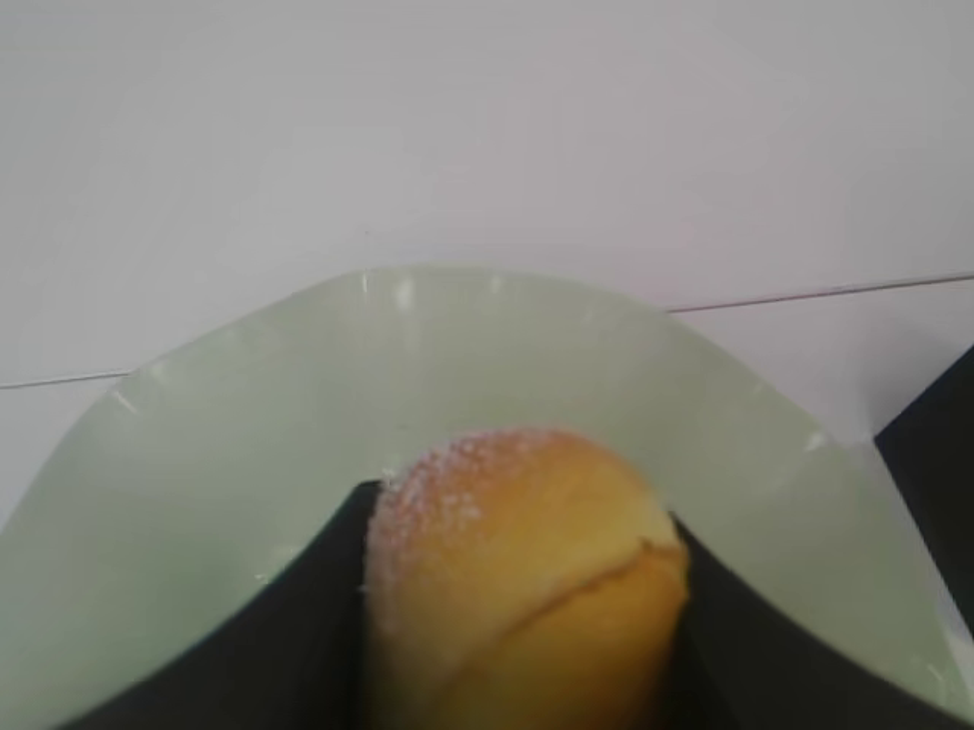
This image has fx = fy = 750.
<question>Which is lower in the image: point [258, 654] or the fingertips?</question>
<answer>point [258, 654]</answer>
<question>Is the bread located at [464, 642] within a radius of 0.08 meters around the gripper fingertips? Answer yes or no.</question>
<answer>yes</answer>
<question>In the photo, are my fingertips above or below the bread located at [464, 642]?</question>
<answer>above</answer>
